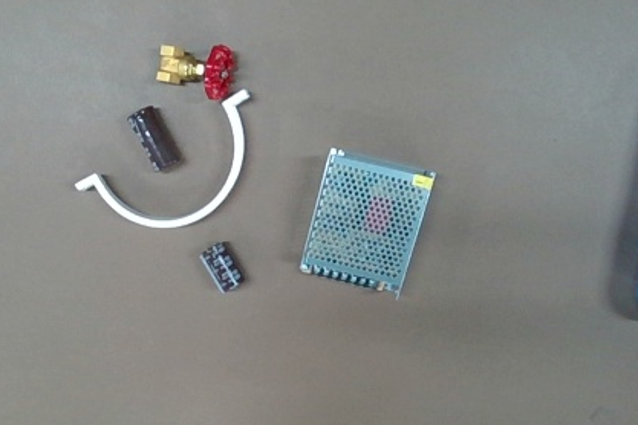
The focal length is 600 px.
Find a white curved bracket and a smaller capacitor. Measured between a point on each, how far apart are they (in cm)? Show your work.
White curved bracket: pixel (94, 182), depth ≈ 60.5 cm
Smaller capacitor: pixel (147, 126), depth ≈ 58.6 cm
Offset in the image plane ≈ 7.8 cm
Depth offset = 60.5 − 58.6 = 1.9 cm
Distance = √(offset in the image plane² + depth offset²) = √(7.8² + 1.9²) = 8.0 cm
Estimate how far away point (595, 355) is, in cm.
61.9
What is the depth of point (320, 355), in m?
0.644
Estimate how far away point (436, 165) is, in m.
0.593
